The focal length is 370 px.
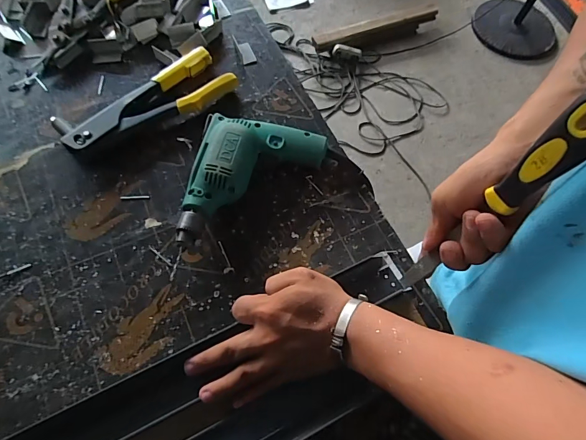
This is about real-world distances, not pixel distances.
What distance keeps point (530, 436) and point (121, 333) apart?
1.277 feet

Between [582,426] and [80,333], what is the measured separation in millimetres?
448

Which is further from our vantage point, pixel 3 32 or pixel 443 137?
pixel 443 137

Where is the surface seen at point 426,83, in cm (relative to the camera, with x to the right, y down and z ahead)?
(59.5, -60.7, 166.5)

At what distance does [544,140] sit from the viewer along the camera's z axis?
9.14 inches

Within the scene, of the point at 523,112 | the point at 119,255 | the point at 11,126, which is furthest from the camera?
the point at 11,126

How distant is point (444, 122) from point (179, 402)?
1.56 m

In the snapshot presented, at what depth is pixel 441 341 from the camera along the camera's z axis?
278 mm

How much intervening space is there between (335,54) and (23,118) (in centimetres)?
136.8

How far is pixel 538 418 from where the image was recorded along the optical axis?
0.20 metres

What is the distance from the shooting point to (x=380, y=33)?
1.69 m

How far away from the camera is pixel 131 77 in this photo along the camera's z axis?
0.57 meters

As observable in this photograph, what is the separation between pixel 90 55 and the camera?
1.905 ft

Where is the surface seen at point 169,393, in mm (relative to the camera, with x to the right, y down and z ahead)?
(-114, 160, 347)

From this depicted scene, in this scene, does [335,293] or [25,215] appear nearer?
[335,293]

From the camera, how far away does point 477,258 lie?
1.003 ft

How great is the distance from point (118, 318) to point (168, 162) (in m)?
0.21

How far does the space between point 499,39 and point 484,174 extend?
75.51 inches

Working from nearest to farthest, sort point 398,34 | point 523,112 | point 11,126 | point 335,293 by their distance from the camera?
point 523,112 < point 335,293 < point 11,126 < point 398,34

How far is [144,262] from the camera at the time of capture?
45.4 cm

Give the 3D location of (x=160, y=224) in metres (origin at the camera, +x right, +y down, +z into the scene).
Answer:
(-0.168, 0.006, 0.475)

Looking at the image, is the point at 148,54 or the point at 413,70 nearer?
the point at 148,54

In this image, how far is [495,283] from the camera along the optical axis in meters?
0.30
